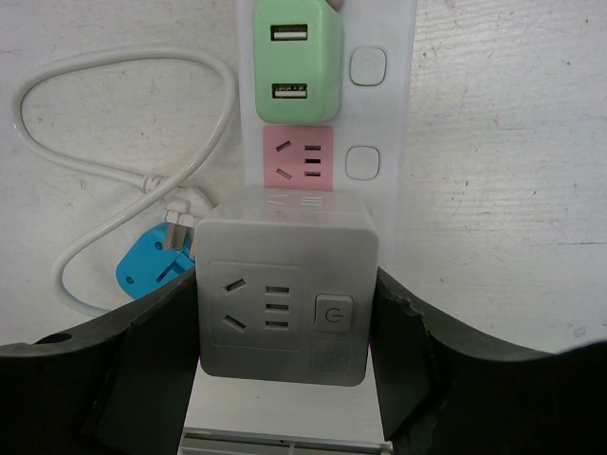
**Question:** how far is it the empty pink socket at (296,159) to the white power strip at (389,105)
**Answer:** 49 millimetres

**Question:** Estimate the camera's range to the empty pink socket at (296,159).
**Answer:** 180 millimetres

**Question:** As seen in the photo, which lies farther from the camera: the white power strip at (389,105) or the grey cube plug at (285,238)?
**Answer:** The white power strip

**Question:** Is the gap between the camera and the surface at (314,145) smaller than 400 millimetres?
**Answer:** Yes

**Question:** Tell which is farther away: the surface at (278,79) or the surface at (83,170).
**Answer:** The surface at (83,170)

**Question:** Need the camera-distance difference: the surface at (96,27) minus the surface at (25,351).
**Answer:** 139 millimetres

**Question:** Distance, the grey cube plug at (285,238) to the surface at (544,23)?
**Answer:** 162 millimetres

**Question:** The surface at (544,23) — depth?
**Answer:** 169 millimetres

